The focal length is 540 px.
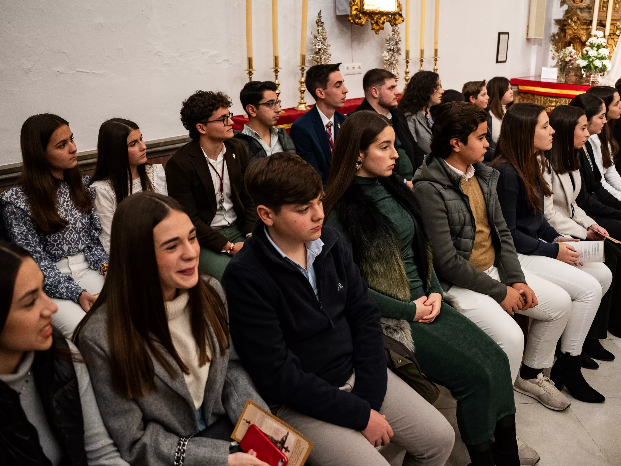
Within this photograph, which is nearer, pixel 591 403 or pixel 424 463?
pixel 424 463

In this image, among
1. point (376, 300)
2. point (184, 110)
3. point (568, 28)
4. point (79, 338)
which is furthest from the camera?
point (568, 28)

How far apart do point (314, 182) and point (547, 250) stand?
5.77 ft

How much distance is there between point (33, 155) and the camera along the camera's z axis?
8.22ft

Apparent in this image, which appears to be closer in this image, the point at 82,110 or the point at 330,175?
the point at 330,175

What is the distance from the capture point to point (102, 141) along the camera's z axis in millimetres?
2796

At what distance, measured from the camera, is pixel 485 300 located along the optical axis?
7.97 feet

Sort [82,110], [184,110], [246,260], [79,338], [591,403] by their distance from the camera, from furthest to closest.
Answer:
[82,110] → [184,110] → [591,403] → [246,260] → [79,338]

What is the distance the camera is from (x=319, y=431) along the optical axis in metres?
1.66

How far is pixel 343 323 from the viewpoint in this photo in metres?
1.85

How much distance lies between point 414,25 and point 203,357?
18.6ft

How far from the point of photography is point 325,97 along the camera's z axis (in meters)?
3.87

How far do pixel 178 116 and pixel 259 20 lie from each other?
1189mm

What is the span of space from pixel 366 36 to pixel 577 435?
4538 millimetres

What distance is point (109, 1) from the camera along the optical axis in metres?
3.67

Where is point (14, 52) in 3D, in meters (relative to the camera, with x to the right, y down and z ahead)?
(-1.76, -1.08, 3.24)

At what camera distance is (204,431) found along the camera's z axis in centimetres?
156

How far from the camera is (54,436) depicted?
1.35 meters

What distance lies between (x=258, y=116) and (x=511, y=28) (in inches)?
228

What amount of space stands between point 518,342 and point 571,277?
2.27 feet

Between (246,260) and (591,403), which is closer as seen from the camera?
(246,260)

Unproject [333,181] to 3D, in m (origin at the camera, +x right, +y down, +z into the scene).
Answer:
(0.10, -0.22, 2.25)

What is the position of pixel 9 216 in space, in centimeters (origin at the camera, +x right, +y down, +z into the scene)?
(-134, -7, 243)
